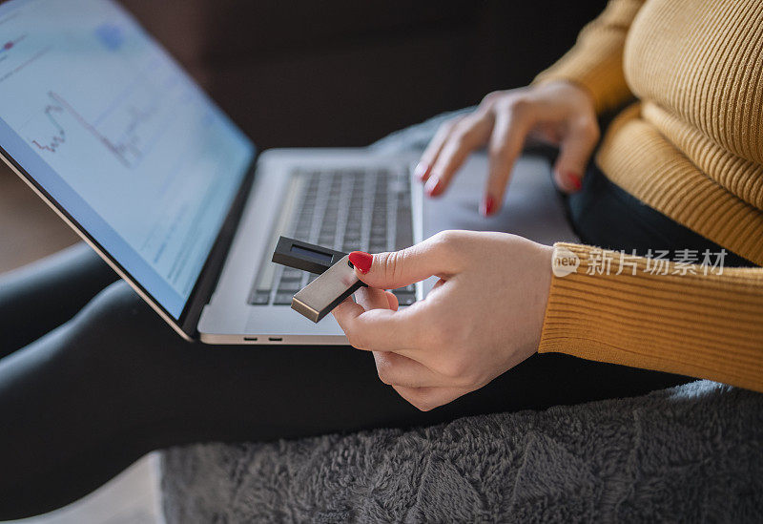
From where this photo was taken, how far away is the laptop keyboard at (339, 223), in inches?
21.5 inches.
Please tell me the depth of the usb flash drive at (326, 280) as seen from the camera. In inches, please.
14.9 inches or so.
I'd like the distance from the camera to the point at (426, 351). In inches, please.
Roughly 14.2 inches from the viewpoint.
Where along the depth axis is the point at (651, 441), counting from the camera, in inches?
I'd estimate 15.1 inches.
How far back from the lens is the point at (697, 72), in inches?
It's 16.9 inches away.
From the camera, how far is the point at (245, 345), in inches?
That's 16.7 inches.
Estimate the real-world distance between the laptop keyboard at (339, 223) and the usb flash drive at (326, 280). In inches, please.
Estimated: 6.8 inches.
